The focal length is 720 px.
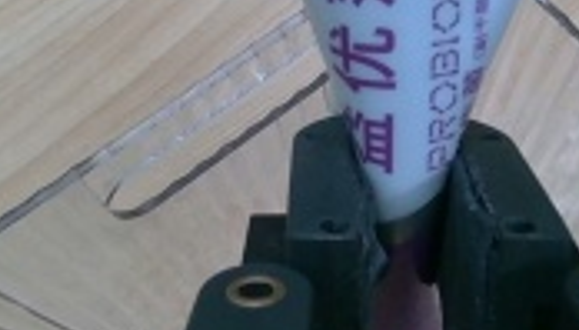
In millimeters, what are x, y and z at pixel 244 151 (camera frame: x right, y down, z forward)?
(-9, -3, 147)

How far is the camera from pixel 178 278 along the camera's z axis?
0.166m

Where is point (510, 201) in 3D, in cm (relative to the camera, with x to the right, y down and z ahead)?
(2.5, 0.4, 8.1)

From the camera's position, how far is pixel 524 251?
7.6 cm

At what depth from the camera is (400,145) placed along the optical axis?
0.085 m

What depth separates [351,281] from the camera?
7.8 cm

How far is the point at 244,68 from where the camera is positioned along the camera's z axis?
128mm

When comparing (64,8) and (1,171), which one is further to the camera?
(64,8)

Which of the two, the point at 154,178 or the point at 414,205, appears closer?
the point at 414,205

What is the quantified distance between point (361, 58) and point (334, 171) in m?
0.015

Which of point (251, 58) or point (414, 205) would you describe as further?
point (251, 58)

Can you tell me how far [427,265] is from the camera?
0.315ft

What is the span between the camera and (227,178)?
0.493 feet

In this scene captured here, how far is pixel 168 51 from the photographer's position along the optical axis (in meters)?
0.268

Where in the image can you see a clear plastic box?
(31, 251)

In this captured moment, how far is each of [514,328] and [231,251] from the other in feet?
0.344
